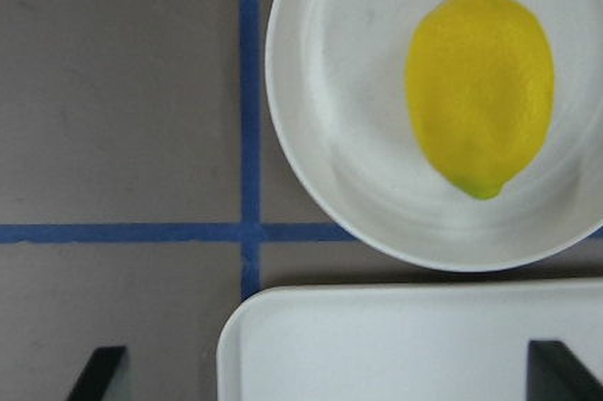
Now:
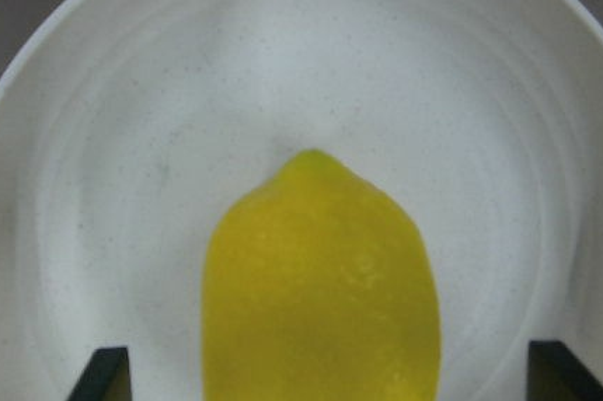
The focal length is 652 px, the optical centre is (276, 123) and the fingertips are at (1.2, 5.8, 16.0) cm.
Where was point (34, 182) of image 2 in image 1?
[299, 25]
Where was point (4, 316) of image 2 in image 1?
[289, 104]
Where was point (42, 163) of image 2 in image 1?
[304, 12]
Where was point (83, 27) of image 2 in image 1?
out of view
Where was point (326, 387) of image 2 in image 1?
[493, 93]
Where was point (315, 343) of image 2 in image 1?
[484, 71]
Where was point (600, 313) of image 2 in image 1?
out of view
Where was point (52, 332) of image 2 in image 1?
[312, 117]
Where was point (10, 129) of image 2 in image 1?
out of view
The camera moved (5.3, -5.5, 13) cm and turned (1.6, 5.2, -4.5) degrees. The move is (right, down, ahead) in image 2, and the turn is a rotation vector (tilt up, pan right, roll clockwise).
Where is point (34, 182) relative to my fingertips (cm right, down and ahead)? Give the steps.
Same point in image 1: (299, 25)
Lens distortion: small
Without the rotation = (299, 25) rotated by (-1.6, -5.2, 4.5) degrees = (247, 43)
Disparity in x = 247 - 34 = 213 px
Pixels from centre = 247 - 276 = -29 px
Depth = (focal length * move right - pixels from centre * move ahead) / disparity = (652 * 5.3 - (-29) * 13) / 213 = (3455.6 - (-377)) / 213 = 3832.6 / 213 = 18.0 cm
Right of the camera = (x - centre x) * depth / focal length = (34 - 276) * 18.0 / 652 = -6.7 cm
Down from the camera = (y - centre y) * depth / focal length = (182 - 123) * 18.0 / 652 = 1.6 cm
Offset = (right, down, depth) - fingertips = (-6.7, 1.6, 18.0) - (1.2, 5.8, 16.0) = (-7.9, -4.2, 2.0) cm
Between the fingers? no
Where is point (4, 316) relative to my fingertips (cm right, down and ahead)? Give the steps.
Same point in image 1: (289, 104)
Lens distortion: small
Without the rotation = (289, 104) rotated by (-1.6, -5.2, 4.5) degrees = (231, 121)
Disparity in x = 231 - 4 = 227 px
Pixels from centre = 231 - 276 = -45 px
Depth = (focal length * move right - pixels from centre * move ahead) / disparity = (652 * 5.3 - (-45) * 13) / 227 = (3455.6 - (-585)) / 227 = 4040.6 / 227 = 17.8 cm
Right of the camera = (x - centre x) * depth / focal length = (4 - 276) * 17.8 / 652 = -7.4 cm
Down from the camera = (y - centre y) * depth / focal length = (316 - 123) * 17.8 / 652 = 5.3 cm
Offset = (right, down, depth) - fingertips = (-7.4, 5.3, 17.8) - (1.2, 5.8, 16.0) = (-8.6, -0.5, 1.8) cm
Between the fingers? no
